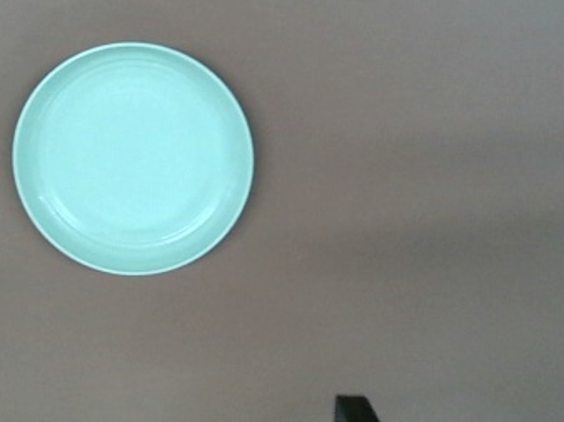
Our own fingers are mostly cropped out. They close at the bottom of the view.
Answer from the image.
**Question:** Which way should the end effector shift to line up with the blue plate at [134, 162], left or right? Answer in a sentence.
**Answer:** I'm going with left.

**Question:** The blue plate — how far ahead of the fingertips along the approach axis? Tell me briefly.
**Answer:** 0.398 m in the pointing direction.

